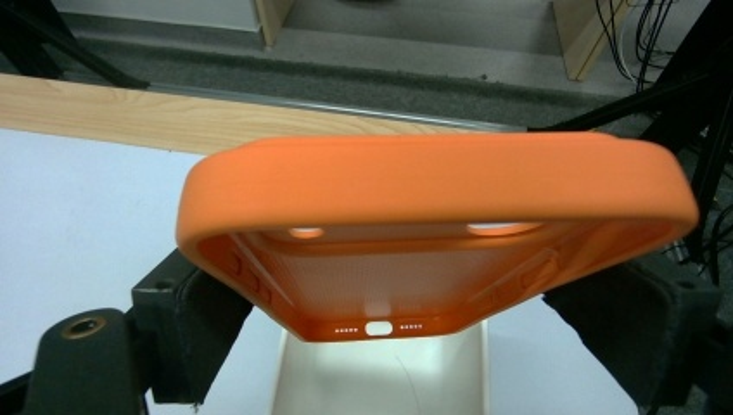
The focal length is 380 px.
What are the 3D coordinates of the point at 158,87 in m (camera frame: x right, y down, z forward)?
(-0.769, -0.443, 1.383)

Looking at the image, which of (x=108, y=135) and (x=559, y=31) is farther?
(x=559, y=31)

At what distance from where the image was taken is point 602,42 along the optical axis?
48.39 inches

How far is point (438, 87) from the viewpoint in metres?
1.388

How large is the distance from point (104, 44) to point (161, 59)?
0.277m

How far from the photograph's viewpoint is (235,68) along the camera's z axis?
144.3 cm

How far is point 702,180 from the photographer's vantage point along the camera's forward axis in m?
0.965

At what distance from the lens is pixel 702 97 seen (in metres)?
0.978

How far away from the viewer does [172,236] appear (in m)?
0.312

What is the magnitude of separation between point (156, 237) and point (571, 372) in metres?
0.332

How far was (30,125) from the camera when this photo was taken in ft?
1.337

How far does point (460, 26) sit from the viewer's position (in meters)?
1.581

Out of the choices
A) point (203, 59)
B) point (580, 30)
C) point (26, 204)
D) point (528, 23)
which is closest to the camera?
point (26, 204)

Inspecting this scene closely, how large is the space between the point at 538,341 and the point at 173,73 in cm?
156.8

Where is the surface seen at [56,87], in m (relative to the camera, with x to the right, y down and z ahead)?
(-0.368, -0.142, 0.443)

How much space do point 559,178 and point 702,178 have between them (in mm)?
1252

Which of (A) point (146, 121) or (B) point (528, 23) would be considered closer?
(A) point (146, 121)
